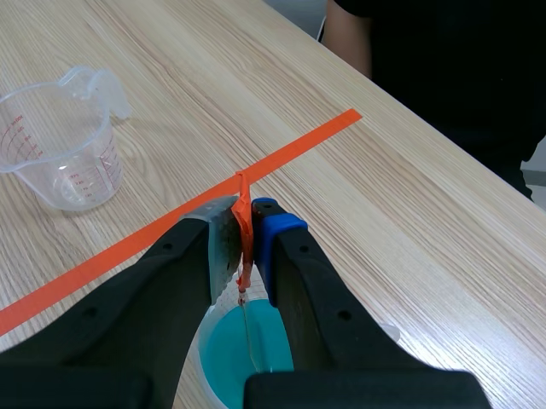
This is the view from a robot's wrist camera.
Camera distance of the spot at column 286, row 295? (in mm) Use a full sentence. Along the camera's viewing axis, the spot at column 286, row 295 is 93 millimeters out.
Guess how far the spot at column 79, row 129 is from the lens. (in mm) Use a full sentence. The distance from the camera to the spot at column 79, row 129 is 338 millimeters.
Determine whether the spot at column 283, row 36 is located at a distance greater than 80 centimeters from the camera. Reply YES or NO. NO
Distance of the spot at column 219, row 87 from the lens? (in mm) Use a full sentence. The spot at column 219, row 87 is at a depth of 426 millimeters.
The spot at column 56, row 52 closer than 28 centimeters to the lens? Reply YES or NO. NO
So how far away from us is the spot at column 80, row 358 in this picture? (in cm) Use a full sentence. The spot at column 80, row 358 sits 5 centimeters from the camera.
